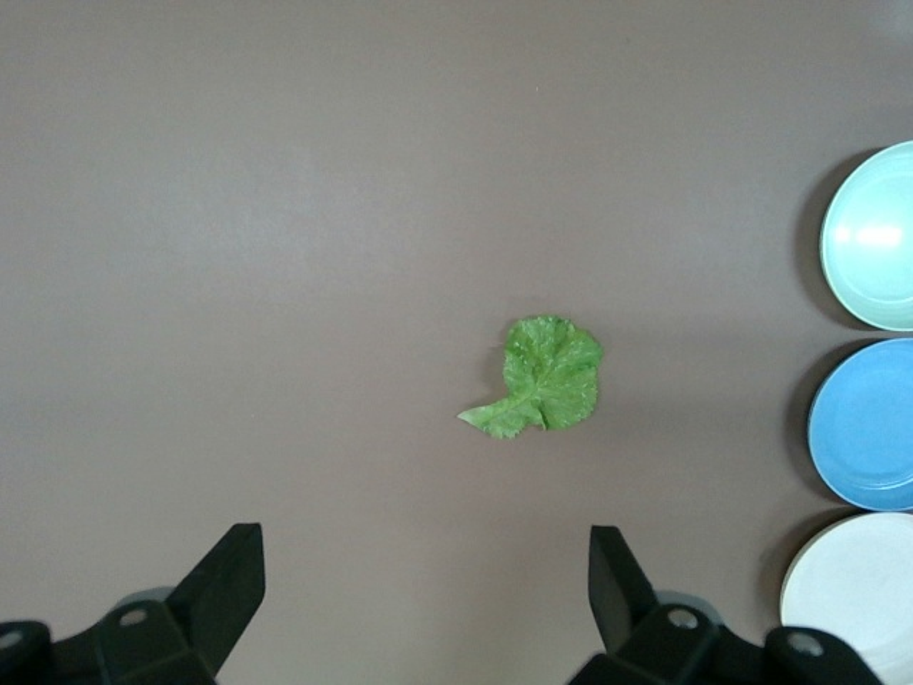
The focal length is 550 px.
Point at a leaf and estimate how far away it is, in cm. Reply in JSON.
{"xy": [552, 357], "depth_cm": 60.9}
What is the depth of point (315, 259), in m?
0.603
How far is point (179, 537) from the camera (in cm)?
64.7
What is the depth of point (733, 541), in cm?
65.3
